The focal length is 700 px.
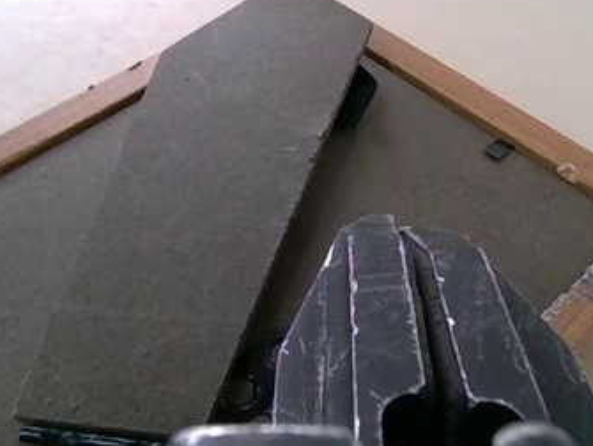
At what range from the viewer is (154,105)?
176mm

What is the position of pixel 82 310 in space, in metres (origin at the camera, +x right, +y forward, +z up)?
(-0.042, 0.142, -0.017)

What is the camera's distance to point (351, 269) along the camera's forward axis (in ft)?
0.304

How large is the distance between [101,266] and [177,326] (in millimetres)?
24

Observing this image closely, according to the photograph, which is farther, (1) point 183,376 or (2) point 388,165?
(2) point 388,165

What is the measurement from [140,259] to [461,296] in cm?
8.5

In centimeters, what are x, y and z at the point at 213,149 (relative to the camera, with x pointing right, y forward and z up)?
(-1.9, 16.5, 1.7)

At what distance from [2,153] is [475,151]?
0.121 metres

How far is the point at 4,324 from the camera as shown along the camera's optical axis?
0.152 meters

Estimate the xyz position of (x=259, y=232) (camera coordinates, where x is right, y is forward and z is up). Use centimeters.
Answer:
(-0.7, 14.7, -0.2)

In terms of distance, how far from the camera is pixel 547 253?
0.161 m

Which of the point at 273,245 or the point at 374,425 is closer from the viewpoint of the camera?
the point at 374,425

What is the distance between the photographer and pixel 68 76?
8.14 inches

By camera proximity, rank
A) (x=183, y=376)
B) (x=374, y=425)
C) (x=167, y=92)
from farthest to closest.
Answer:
(x=167, y=92), (x=183, y=376), (x=374, y=425)

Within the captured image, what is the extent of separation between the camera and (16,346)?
148 mm

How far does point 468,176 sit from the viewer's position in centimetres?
17.7

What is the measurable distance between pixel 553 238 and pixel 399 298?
9.9cm

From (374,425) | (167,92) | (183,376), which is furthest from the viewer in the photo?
(167,92)

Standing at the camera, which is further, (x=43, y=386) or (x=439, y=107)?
(x=439, y=107)

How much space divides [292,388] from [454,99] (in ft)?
0.450

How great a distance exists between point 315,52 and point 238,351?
0.291 ft

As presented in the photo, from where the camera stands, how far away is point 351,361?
2.77 inches

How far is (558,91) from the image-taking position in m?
0.191
